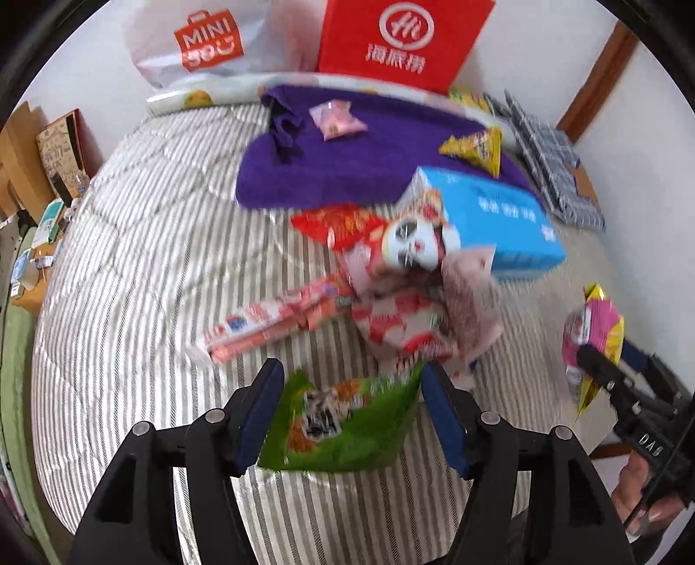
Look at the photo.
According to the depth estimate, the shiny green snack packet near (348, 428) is 4.3 inches from the camera.
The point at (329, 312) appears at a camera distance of 6.6 inches.
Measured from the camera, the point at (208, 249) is 7.2 inches away.
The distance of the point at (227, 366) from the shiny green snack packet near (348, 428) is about 3.4 inches.
